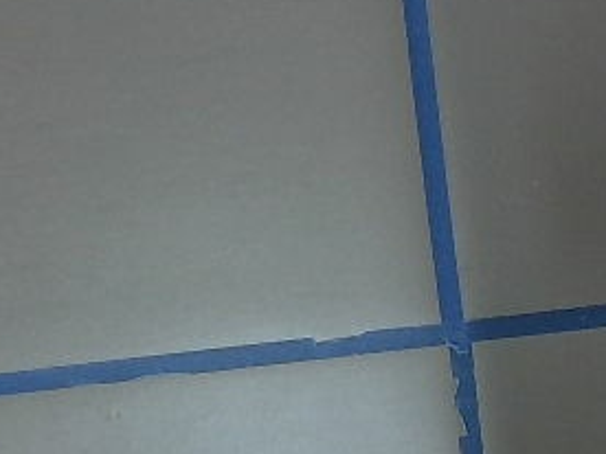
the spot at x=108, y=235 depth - 45.8 cm.
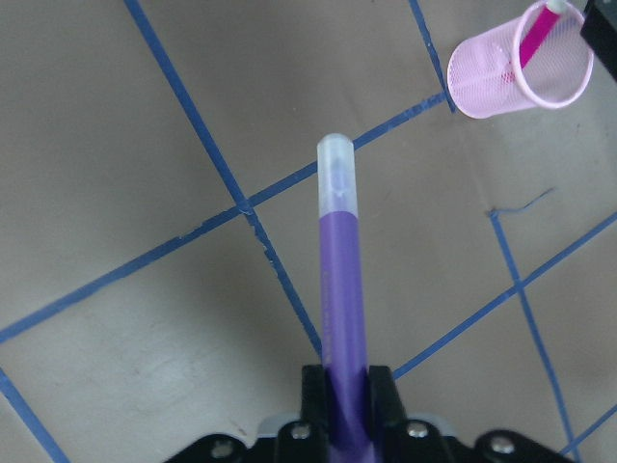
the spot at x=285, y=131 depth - 40.4 cm.
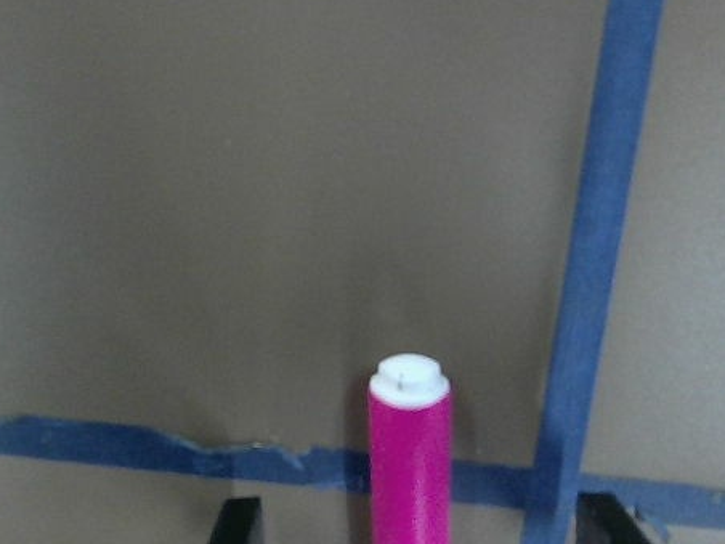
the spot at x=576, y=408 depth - 15.4 cm.
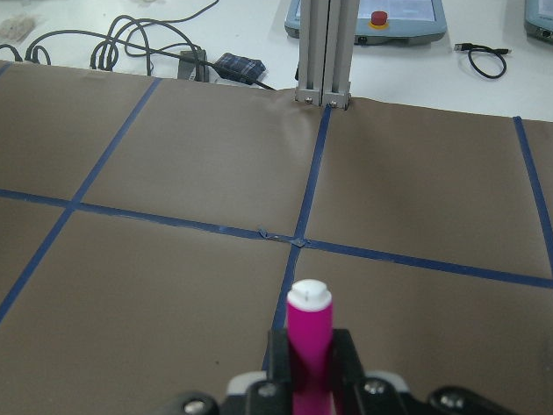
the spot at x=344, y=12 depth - 43.7 cm.
